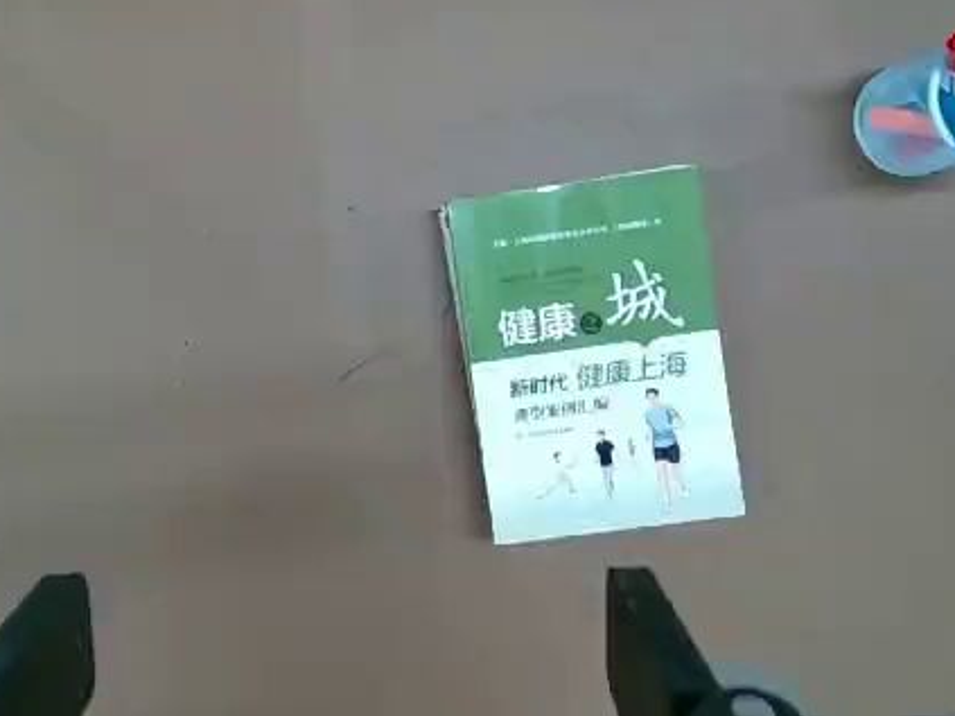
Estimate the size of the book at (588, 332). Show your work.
Real size ≈ 23.9 cm
Edge pixels: (568, 185), (615, 530)
Size in pixels = √((615 - 568)² + (530 - 185)²) = 348 px
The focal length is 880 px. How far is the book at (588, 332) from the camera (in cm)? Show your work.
Depth = focal length × real size / size in pixels = 880 × 23.9 / 348 = 60.4 cm
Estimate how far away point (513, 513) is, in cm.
60.1
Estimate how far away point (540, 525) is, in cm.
60.1
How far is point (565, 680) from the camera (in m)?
0.639
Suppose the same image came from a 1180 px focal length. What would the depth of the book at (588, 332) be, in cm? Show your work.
Depth = focal length × real size / size in pixels = 1180 × 23.9 / 348 = 81.0 cm
